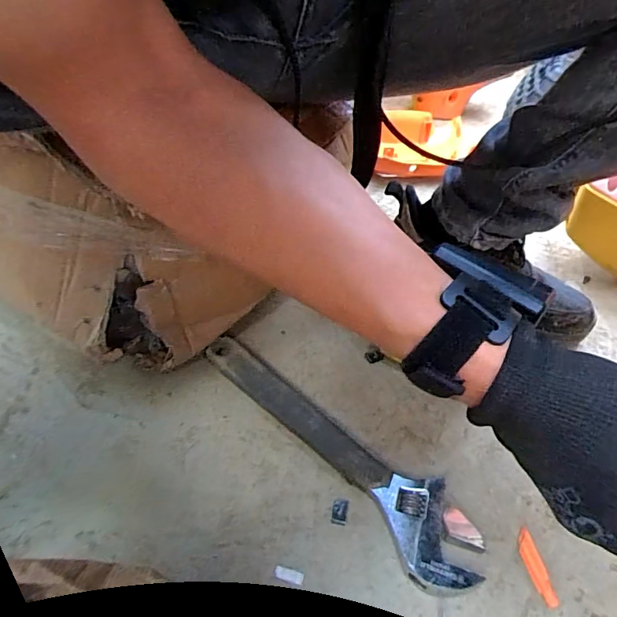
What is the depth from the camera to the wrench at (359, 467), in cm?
37.5
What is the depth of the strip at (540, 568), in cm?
32.0
